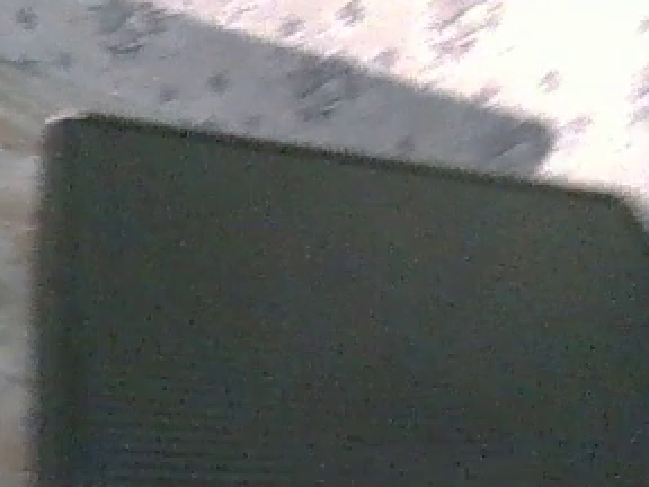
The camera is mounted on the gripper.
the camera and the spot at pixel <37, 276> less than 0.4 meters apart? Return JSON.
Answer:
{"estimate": true}
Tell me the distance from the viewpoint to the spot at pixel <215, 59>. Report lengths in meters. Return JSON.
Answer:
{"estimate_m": 0.515}
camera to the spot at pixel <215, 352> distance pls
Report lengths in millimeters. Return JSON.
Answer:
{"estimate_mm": 291}
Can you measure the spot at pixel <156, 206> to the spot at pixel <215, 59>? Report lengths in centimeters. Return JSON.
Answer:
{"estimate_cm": 19.8}
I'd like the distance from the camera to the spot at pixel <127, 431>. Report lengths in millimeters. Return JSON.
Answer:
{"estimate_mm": 256}
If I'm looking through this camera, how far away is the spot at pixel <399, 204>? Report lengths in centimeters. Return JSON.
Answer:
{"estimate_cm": 39.4}
